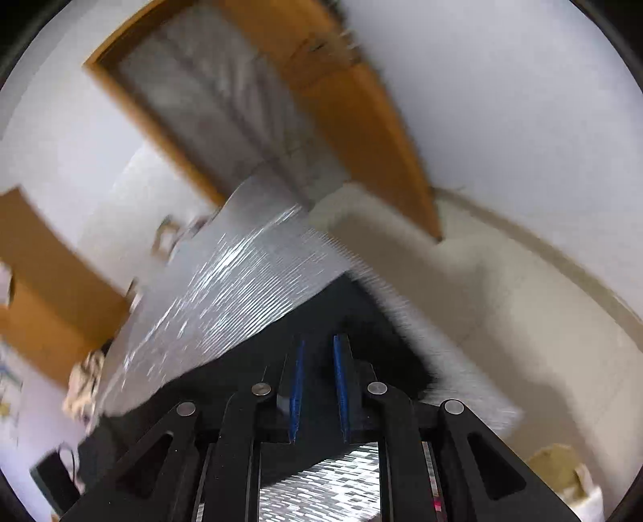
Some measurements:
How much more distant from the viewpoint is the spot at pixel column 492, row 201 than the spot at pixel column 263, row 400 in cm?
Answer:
70.1 centimetres.
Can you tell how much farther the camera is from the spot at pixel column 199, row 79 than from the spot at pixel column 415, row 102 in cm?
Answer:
34.4 centimetres.
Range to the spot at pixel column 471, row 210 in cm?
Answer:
97.3 centimetres.
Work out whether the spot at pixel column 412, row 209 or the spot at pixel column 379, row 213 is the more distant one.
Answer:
The spot at pixel column 379, row 213.
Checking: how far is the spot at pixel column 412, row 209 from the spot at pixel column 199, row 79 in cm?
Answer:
153.3 centimetres.
